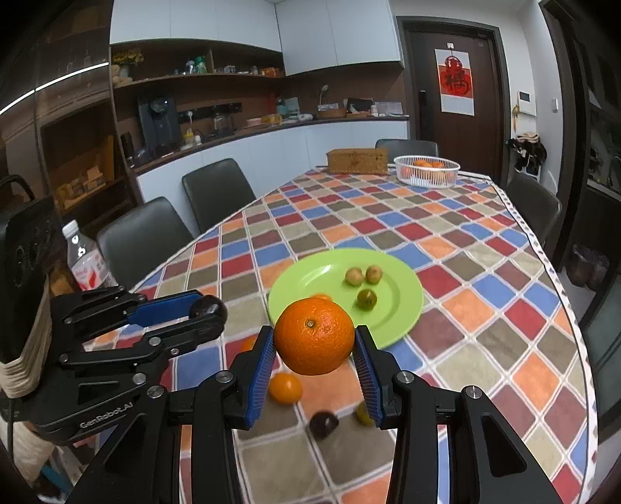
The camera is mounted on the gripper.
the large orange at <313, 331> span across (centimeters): 4
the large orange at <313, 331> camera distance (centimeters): 11
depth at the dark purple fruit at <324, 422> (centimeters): 18
